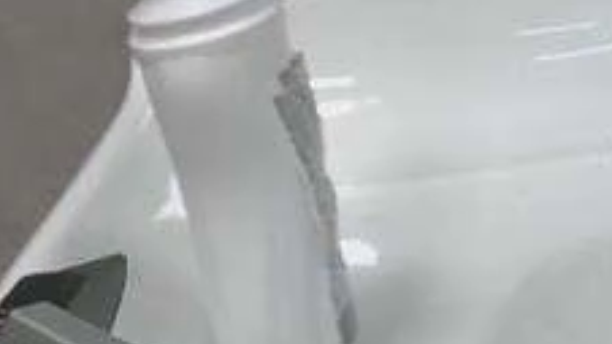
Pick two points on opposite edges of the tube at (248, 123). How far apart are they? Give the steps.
Actual span ~ 3.8 cm
Opposite edges: (165, 146), (314, 106)
Span in pixels = sqrt((314 - 165)**2 + (146 - 106)**2) = 154 px
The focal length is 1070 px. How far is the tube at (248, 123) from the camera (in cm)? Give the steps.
Distance from the camera = focal length * actual span / span in pixels = 1070 * 3.8 / 154 = 26.4 cm
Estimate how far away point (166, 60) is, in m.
0.252
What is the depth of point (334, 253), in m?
0.278
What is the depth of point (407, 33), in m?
0.430
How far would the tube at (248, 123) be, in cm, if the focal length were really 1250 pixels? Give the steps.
Distance from the camera = focal length * actual span / span in pixels = 1250 * 3.8 / 154 = 30.8 cm
